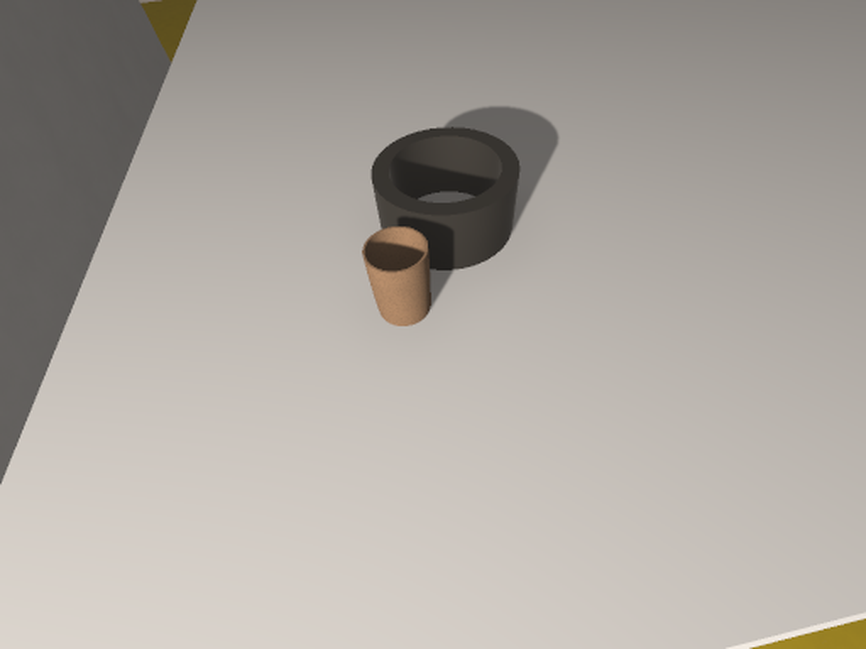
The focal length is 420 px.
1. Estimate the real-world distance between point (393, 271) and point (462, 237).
Roughly 6.6 cm
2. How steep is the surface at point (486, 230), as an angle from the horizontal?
Roughly 90°
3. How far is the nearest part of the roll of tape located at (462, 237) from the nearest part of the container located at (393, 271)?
Roughly 1.6 cm
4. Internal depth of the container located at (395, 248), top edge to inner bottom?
Roughly 4.9 cm
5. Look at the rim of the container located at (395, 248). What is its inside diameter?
Roughly 3.4 cm
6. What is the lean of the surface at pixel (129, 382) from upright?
Roughly 90°
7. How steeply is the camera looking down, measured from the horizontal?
Roughly 54°
